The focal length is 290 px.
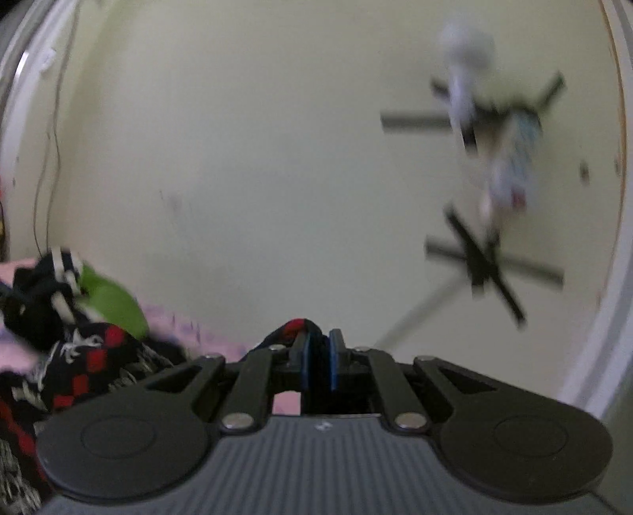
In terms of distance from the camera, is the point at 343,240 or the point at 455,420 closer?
the point at 455,420

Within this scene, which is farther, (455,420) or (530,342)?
(530,342)

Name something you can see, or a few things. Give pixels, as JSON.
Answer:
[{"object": "patterned garment", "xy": [295, 331]}]

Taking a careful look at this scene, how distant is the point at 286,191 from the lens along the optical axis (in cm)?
40.7

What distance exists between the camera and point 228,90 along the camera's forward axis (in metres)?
0.401

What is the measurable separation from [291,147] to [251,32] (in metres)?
0.248

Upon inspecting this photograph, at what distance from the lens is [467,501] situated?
3.3cm

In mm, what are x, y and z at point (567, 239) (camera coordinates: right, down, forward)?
(350, -42, 323)

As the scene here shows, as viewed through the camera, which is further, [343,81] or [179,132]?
[179,132]

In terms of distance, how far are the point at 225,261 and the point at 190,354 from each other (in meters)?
0.162

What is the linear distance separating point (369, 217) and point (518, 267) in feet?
0.728

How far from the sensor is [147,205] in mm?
464

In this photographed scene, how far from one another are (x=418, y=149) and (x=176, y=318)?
0.484 metres

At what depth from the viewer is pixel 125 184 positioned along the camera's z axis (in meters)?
0.472

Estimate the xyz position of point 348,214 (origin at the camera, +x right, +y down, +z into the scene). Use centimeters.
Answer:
(2.8, -7.2, 39.3)

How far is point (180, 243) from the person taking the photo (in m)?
0.458

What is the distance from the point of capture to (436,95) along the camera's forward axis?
0.342 meters

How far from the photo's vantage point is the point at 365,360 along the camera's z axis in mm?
93
